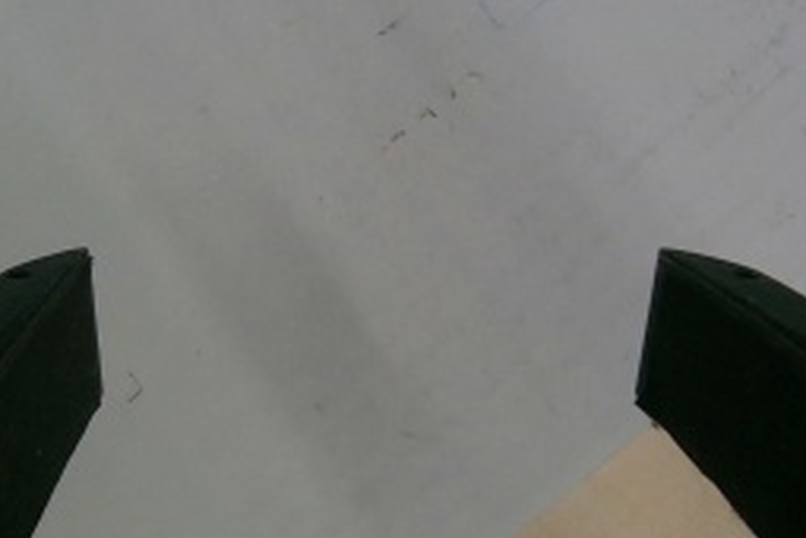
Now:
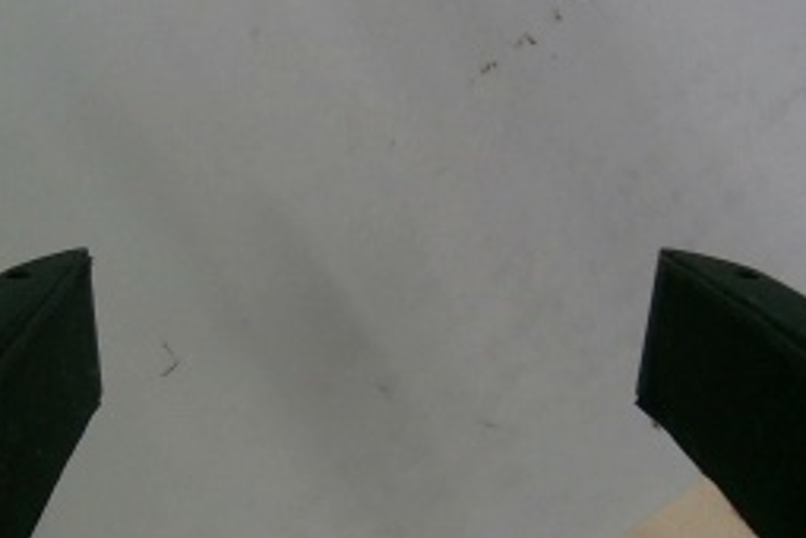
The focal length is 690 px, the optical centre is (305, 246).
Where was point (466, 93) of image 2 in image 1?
[380, 157]
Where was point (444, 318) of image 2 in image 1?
[367, 344]
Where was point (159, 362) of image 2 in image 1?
[125, 389]
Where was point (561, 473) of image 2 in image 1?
[470, 474]
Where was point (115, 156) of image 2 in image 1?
[86, 214]
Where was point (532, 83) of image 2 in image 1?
[434, 148]
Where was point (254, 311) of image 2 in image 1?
[207, 343]
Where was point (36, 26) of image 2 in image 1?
[18, 106]
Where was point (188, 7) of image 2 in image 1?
[147, 89]
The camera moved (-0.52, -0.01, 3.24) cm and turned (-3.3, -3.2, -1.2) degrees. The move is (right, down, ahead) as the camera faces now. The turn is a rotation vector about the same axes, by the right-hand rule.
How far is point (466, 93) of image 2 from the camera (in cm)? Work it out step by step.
In image 1: (380, 157)
Lens distortion: small
With the camera's turn undone = (380, 157) rotated by (3.3, 3.2, 1.2) degrees = (422, 117)
Disparity in x = 422 - 466 = -44 px
Pixels from centre = 422 - 305 = 117 px
Depth = (focal length · move right - pixels from centre · move ahead) / disparity = (690 · (-0.52) - 117 · 3.24) / (-44) = (-358.8 - 379.08) / (-44) = -737.88 / (-44) = 16.8 cm
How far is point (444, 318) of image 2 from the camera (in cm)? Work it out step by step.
In image 1: (367, 344)
Lens distortion: small
With the camera's turn undone = (367, 344) rotated by (3.3, 3.2, 1.2) degrees = (404, 306)
Disparity in x = 404 - 444 = -40 px
Pixels from centre = 404 - 305 = 99 px
Depth = (focal length · move right - pixels from centre · move ahead) / disparity = (690 · (-0.52) - 99 · 3.24) / (-40) = (-358.8 - 320.76) / (-40) = -679.56 / (-40) = 17.0 cm
